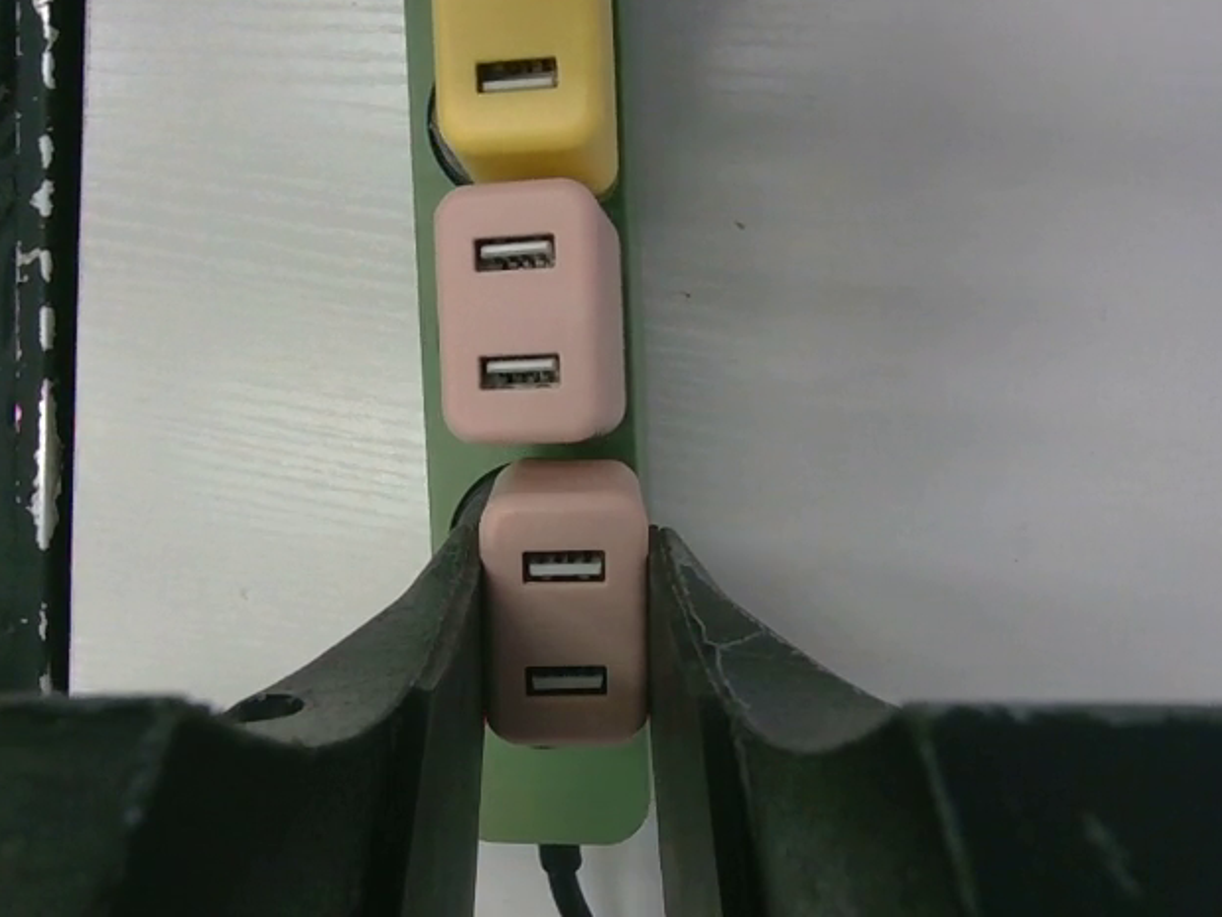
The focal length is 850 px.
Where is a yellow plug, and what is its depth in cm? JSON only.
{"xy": [527, 54], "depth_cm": 12.9}
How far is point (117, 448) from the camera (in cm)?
23.2
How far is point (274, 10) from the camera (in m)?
0.21
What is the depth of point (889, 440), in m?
0.21
